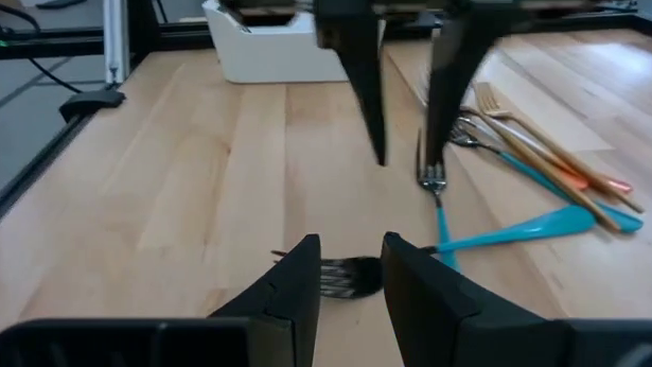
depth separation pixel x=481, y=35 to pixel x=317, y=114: 17.8 cm
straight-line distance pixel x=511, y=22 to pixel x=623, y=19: 55.0 cm
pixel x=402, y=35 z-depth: 50.9 cm
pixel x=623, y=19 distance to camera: 53.1 cm
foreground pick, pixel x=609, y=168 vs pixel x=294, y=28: pixel x=609, y=168
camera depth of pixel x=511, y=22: 16.3 cm
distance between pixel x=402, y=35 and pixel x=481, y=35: 37.9 cm
